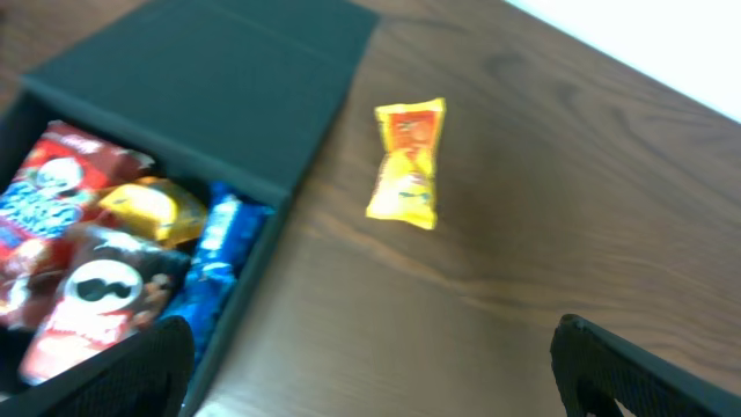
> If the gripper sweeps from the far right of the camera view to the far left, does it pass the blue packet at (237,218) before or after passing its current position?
After.
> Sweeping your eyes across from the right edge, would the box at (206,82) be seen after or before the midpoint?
After.
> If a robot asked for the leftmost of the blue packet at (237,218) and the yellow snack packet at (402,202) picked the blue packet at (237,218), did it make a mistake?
No.
